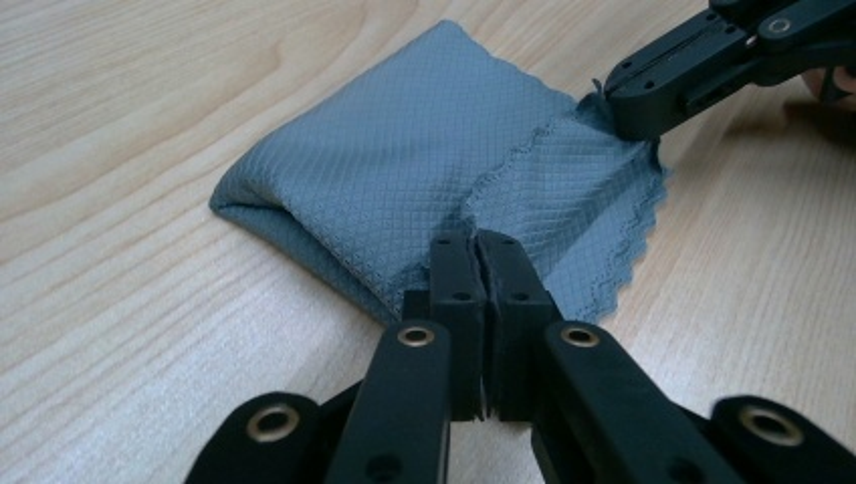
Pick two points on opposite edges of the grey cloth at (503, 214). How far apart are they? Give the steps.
Actual size ≈ 11.2 cm
Endpoints: (302, 115), (628, 276)
Size in pixels = √((628 − 302)² + (276 − 115)²) = 364 px
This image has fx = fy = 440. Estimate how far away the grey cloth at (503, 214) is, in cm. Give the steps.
Depth = focal length × actual size ÷ size in pixels = 440 × 11.2 ÷ 364 = 13.5 cm
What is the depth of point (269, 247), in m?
0.125
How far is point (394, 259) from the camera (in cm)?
10.0
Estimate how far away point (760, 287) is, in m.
0.149
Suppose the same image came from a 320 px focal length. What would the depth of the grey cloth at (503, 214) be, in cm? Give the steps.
Depth = focal length × actual size ÷ size in pixels = 320 × 11.2 ÷ 364 = 9.8 cm
